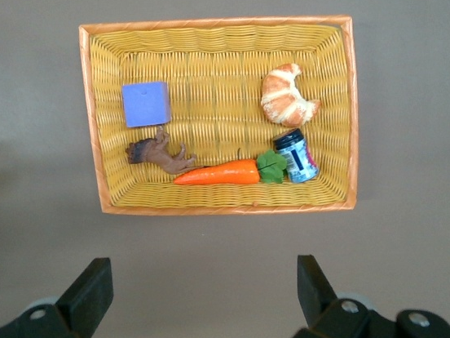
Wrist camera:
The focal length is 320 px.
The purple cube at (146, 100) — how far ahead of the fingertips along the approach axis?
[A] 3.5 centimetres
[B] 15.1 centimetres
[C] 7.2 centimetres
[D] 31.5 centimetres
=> [D] 31.5 centimetres
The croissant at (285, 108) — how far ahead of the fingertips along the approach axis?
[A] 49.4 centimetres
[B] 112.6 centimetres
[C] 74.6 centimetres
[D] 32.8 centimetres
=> [D] 32.8 centimetres
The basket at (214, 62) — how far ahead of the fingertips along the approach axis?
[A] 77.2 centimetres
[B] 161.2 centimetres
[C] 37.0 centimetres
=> [C] 37.0 centimetres
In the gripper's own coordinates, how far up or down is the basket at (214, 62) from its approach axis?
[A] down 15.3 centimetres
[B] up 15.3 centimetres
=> [B] up 15.3 centimetres
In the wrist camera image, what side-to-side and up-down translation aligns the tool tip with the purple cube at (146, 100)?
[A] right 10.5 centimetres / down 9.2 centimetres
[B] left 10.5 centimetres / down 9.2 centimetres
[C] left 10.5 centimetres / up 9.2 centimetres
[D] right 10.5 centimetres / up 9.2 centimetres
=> [C] left 10.5 centimetres / up 9.2 centimetres
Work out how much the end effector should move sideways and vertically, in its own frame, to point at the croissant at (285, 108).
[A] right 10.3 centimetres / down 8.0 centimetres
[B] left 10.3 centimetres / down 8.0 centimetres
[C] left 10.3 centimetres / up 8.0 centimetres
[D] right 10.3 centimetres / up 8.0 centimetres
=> [D] right 10.3 centimetres / up 8.0 centimetres
